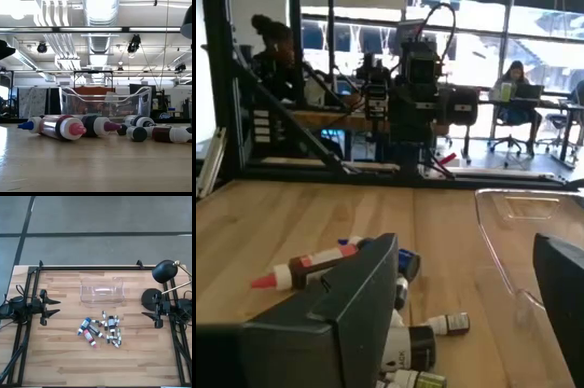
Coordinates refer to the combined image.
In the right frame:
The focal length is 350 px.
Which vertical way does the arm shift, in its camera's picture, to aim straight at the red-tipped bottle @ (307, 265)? Down.
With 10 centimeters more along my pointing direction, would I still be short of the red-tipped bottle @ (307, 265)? Yes.
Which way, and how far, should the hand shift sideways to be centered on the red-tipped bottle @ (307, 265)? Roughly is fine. Left: 16 centimeters.
